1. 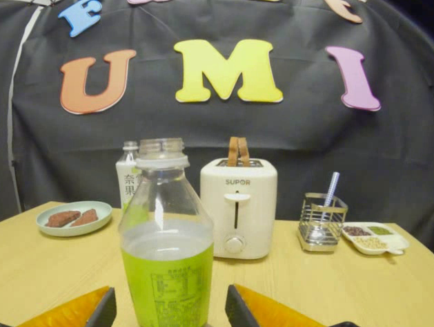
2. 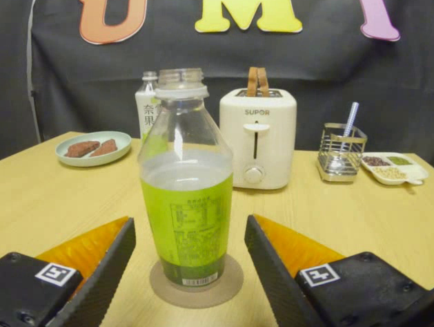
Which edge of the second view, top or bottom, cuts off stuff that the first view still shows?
top
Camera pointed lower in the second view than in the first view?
yes
